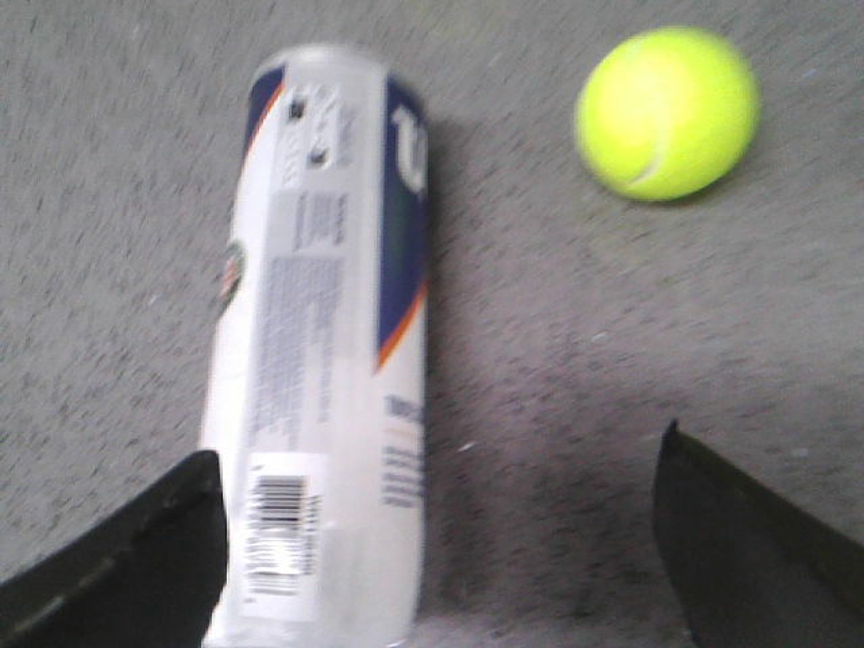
(1) Check the distance from my fingertips to the ball at (664,114). Give it in cm.
Solution: 18.5
(2) Check the distance from my fingertips to the tennis can at (324,353). Give it in cm.
Solution: 10.3
